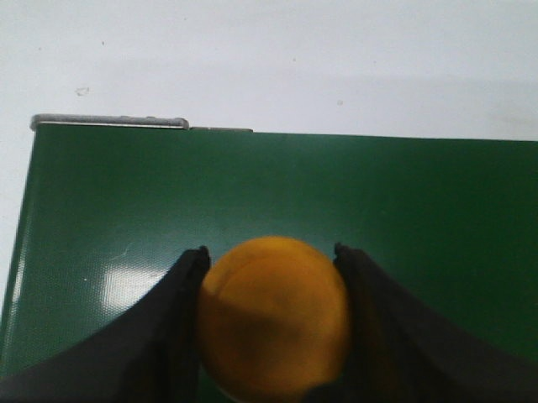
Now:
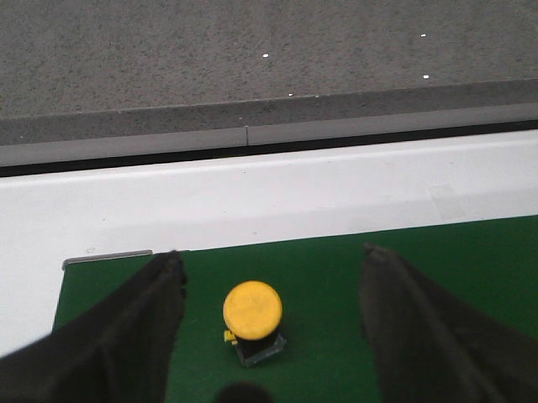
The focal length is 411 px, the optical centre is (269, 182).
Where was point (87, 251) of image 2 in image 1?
[76, 92]
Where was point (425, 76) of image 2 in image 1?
out of view
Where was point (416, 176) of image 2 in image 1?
out of view
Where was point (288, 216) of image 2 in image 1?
[395, 82]
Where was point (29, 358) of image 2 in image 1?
on the gripper
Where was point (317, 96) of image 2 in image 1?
out of view
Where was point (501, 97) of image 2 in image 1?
out of view
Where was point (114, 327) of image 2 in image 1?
on the gripper
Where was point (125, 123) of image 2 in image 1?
out of view
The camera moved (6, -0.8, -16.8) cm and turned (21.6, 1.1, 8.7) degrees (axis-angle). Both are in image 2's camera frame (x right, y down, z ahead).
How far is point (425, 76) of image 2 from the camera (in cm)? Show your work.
In image 1: out of view, so can't triangulate
Depth by eye ≈ 48.5 cm
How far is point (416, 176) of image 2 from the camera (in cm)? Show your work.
In image 1: out of view, so can't triangulate
Depth by eye ≈ 52.1 cm
